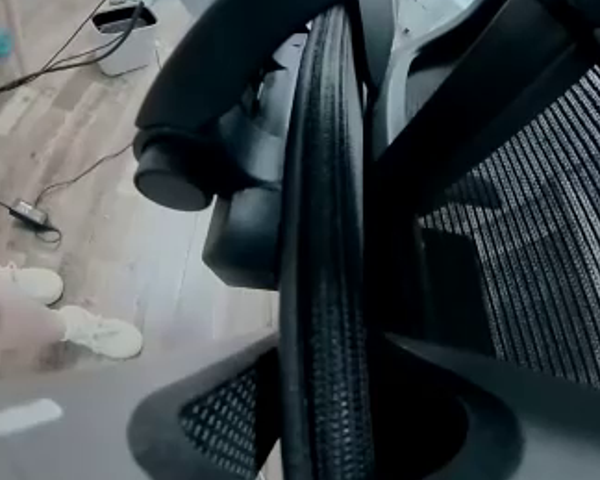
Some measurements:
How far would I have to move to get from pixel (132, 189) to pixel (141, 208) in a straight line?
1: 1.9 inches 2: 1.1 inches 3: 3.4 inches

3

Could you estimate how far pixel (143, 310) is from the camera?
1: 20.2 inches 2: 34.8 inches 3: 103.4 inches 4: 59.9 inches

2

the depth at pixel (147, 310)?
1: 21.9 inches 2: 34.9 inches 3: 89.3 inches 4: 55.9 inches

2

Estimate how far from the lens pixel (217, 301) is.
1: 39.1 inches 2: 79.1 inches

1

How far off is pixel (147, 310) from pixel (143, 310)?

0.5 inches

Say the depth of pixel (93, 175).
1: 36.8 inches 2: 19.7 inches

1

